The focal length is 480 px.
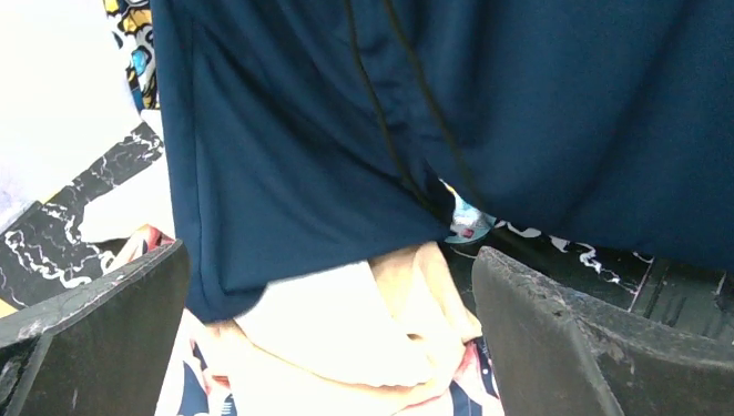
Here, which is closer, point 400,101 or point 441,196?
point 400,101

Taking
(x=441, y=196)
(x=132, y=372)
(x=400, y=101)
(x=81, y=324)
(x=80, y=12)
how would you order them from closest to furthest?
(x=81, y=324)
(x=132, y=372)
(x=400, y=101)
(x=441, y=196)
(x=80, y=12)

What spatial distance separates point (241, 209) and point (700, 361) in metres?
0.394

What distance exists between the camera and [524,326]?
110 mm

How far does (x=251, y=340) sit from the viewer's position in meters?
0.423

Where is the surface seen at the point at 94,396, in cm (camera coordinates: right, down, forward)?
(-5.2, 3.6, 8.9)

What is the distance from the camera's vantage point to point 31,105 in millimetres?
630

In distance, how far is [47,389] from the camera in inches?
2.90

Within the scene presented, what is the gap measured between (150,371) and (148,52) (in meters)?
0.717

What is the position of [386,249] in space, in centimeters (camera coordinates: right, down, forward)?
(1.7, 3.8, 45.4)

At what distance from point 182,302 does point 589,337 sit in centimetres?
10.9

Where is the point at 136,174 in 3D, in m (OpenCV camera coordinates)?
(-0.308, -0.045, 0.619)

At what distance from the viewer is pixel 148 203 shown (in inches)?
21.08

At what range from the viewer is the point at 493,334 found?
0.131 metres

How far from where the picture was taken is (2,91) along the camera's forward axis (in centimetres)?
59.8

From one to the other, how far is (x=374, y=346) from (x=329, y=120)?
20.2 centimetres

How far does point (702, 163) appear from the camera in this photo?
0.351 metres

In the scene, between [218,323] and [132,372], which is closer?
[132,372]

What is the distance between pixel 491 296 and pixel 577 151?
26.3 cm

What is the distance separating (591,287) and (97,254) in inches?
22.23

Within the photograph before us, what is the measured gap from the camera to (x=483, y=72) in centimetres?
33.5

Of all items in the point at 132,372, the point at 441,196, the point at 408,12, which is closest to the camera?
the point at 132,372

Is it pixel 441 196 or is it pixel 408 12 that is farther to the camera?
pixel 441 196
